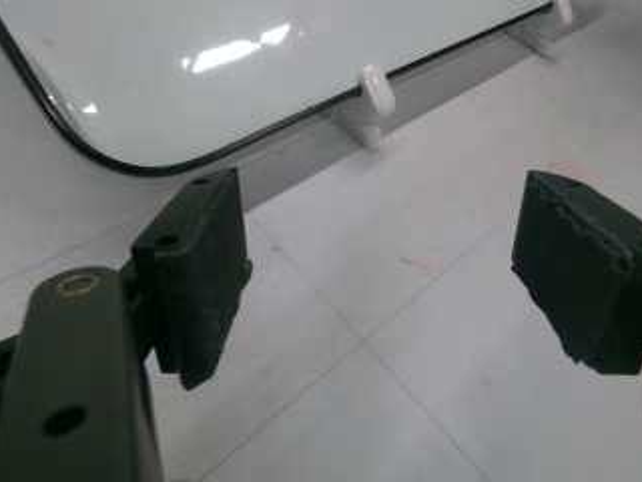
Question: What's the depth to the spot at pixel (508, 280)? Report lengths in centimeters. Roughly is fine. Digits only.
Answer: 18

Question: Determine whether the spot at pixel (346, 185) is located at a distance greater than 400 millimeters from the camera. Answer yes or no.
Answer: No.

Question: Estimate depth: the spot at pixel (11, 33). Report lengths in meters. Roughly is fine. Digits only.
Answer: 0.13

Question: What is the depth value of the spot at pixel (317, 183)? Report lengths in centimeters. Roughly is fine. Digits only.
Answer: 19

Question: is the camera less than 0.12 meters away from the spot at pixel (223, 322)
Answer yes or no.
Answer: Yes.

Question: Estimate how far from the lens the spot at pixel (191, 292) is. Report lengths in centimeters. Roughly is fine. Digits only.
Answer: 8

